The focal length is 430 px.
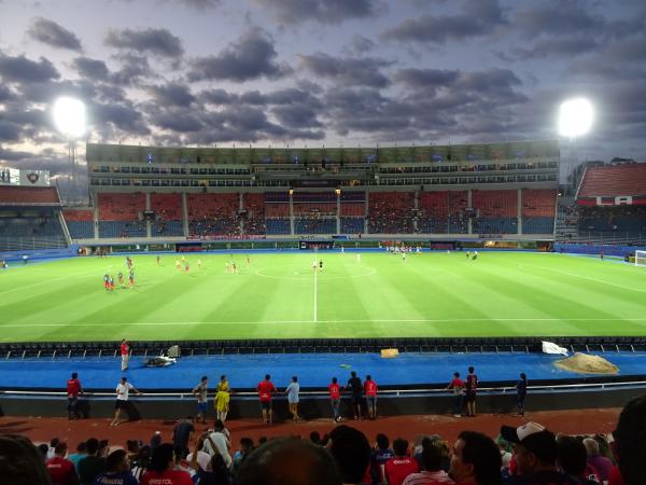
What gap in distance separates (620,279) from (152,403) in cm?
4189

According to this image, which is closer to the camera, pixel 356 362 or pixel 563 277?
pixel 356 362

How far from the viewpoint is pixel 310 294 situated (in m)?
33.8

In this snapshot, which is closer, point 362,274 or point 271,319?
point 271,319

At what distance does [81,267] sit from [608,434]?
177 ft

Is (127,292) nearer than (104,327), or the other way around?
(104,327)

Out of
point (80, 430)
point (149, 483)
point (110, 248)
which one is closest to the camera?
point (149, 483)

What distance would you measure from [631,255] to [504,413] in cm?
5206

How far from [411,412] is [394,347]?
6.52 m

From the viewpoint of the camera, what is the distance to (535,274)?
142 ft

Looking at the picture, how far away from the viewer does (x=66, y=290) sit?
3622 cm

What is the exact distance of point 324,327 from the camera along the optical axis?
2492 centimetres

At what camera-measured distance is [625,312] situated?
28.1 meters

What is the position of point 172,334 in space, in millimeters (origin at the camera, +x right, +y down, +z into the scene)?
(-8346, 5115, 23844)

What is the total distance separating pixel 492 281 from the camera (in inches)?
1537

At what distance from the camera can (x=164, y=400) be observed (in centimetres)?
1488

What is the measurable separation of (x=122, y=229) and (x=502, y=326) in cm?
7082

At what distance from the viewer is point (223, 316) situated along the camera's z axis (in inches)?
1081

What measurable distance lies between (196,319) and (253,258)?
3309 cm

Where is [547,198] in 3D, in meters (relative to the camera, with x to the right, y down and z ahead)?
(41.53, -8.07, 79.38)

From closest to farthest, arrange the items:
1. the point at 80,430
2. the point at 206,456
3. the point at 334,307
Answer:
the point at 206,456 → the point at 80,430 → the point at 334,307

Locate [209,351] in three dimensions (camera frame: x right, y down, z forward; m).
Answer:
(-5.65, 5.43, 21.33)

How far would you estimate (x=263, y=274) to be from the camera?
43969mm
